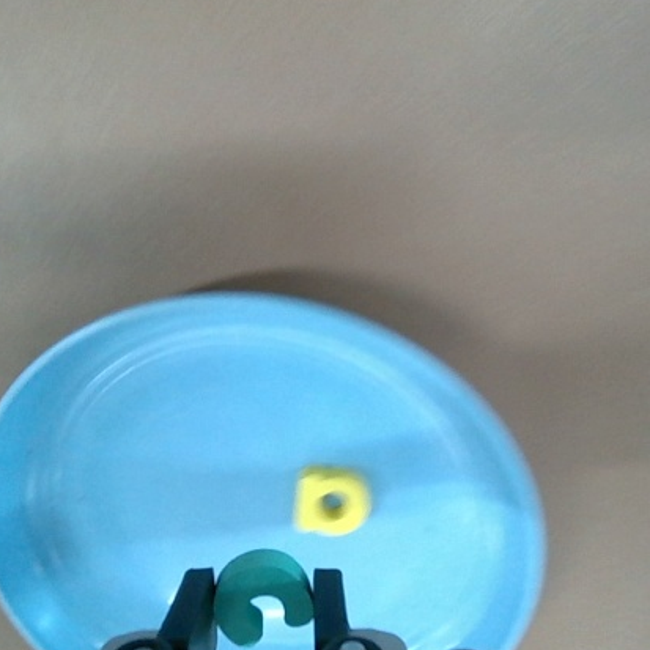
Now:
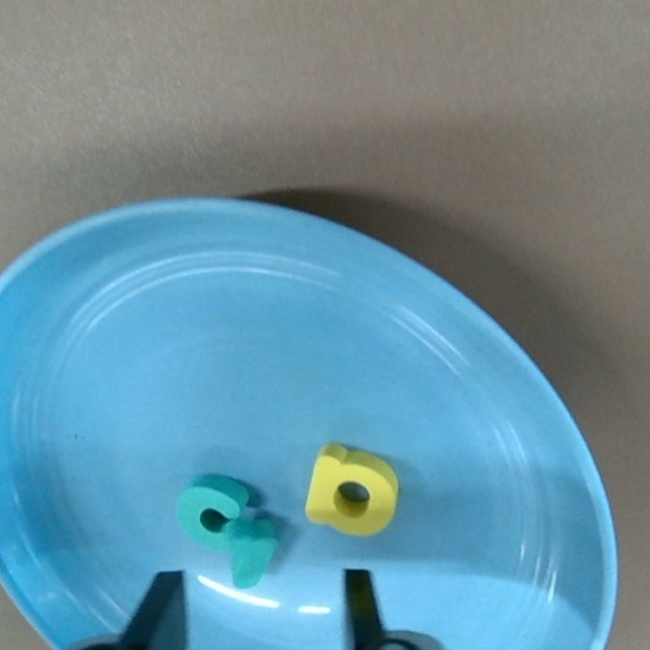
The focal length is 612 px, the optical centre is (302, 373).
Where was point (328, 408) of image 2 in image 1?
[303, 437]
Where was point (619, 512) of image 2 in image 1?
[533, 480]
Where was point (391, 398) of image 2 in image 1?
[352, 422]
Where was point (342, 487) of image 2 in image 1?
[322, 498]
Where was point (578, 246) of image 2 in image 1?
[475, 291]
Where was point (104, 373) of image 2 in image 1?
[106, 438]
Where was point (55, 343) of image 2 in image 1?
[62, 420]
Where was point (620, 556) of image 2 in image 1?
[539, 513]
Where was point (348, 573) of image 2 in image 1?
on the gripper
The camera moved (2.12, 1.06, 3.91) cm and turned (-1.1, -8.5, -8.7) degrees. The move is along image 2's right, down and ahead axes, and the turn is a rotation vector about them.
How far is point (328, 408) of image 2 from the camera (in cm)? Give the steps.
Same point in image 1: (303, 437)
Lens distortion: small
With the camera's turn undone = (303, 437) rotated by (1.1, 8.5, 8.7) degrees = (385, 432)
Disparity in x = 385 - 328 = 57 px
Pixels from centre = 385 - 302 = 83 px
Depth = (focal length · move right - pixels from centre · move ahead) / disparity = (612 · 2.12 - 83 · 3.91) / 57 = (1297.44 - 324.53) / 57 = 972.91 / 57 = 17.1 cm
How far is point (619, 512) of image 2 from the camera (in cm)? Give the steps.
Same point in image 1: (533, 480)
Lens distortion: small
With the camera's turn undone = (533, 480) rotated by (1.1, 8.5, 8.7) degrees = (622, 518)
Disparity in y = 518 - 512 = 6 px, too small to triangulate
Depth by eye ≈ 16.3 cm
